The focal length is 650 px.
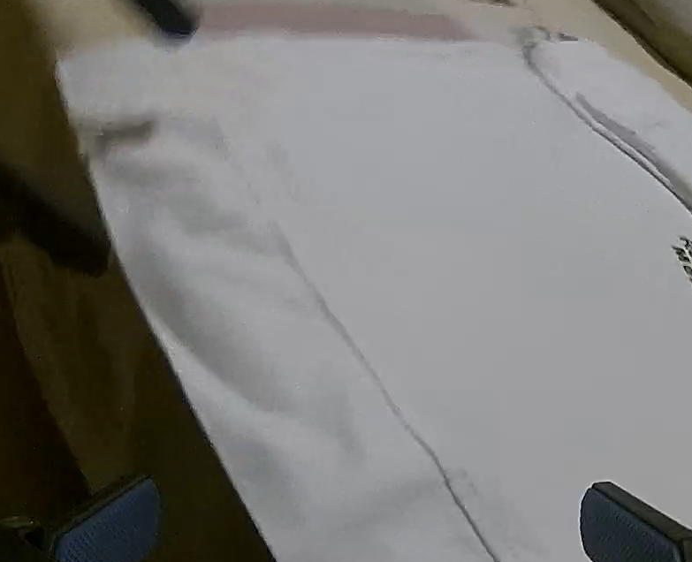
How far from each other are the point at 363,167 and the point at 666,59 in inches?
21.00

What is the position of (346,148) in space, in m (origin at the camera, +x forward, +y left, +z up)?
(0.268, 0.000, 0.054)

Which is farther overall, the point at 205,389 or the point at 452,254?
the point at 452,254

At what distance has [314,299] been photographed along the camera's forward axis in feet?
0.678

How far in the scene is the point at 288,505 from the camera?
158 millimetres

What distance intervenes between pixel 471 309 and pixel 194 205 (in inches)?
4.01

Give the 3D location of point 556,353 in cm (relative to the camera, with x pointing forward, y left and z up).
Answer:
(23.1, -7.7, -2.6)

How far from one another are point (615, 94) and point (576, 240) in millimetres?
226

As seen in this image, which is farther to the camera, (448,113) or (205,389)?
(448,113)

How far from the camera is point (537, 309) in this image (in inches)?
9.59

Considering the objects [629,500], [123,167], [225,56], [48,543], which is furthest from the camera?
[225,56]

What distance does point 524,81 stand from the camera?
39.5 centimetres

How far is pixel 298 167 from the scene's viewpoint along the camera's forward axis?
0.248 metres

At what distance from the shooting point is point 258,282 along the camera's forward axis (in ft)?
0.667

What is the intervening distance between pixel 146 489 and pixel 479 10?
0.447 m

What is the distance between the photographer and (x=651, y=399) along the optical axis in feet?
0.769

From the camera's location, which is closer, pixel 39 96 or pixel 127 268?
pixel 127 268

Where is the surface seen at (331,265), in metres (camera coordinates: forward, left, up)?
(0.219, 0.005, 0.005)

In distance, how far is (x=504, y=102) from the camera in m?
0.359

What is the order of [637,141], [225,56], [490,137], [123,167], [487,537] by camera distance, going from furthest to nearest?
[637,141] → [490,137] → [225,56] → [123,167] → [487,537]

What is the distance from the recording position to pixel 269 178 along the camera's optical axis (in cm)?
23.7

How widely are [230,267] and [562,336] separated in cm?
12.5

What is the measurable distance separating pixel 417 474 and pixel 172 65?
19.4cm
